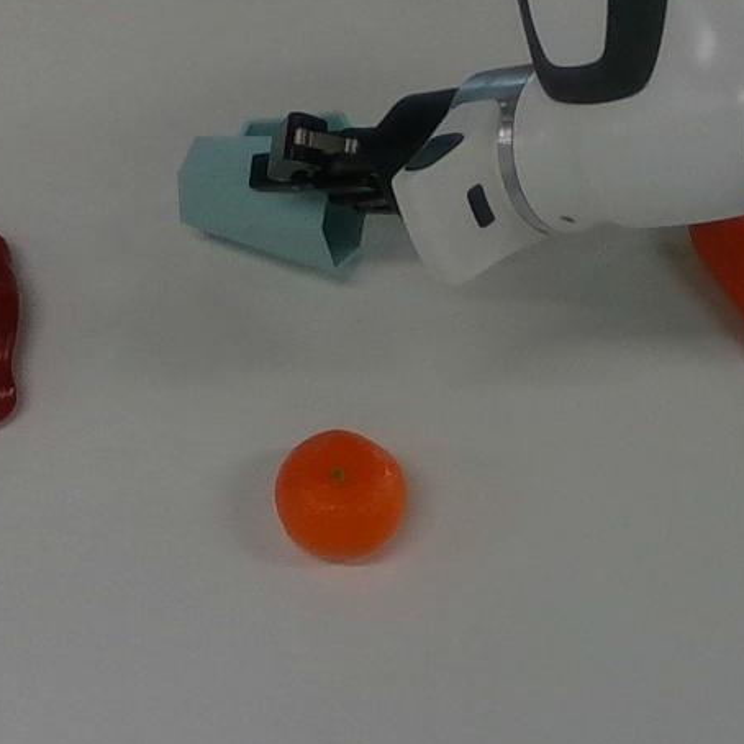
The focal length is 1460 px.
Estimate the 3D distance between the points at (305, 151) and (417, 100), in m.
0.07
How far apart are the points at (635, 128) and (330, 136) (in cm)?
20.1
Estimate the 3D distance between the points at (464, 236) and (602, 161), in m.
0.08
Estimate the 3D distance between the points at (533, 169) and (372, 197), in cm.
16.1
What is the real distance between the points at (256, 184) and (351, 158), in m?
0.11
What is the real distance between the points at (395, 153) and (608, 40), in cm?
16.5
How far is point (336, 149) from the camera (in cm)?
80.6
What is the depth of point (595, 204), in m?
0.71
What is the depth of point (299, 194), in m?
0.90
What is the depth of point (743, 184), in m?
0.65
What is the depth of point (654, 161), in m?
0.67
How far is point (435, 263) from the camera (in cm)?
73.0
